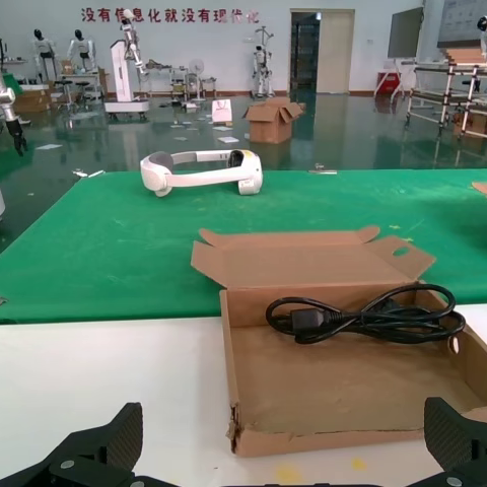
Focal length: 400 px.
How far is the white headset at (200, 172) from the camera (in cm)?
81.7
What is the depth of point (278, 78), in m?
6.489
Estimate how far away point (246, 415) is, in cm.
32.3
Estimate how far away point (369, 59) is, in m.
6.404
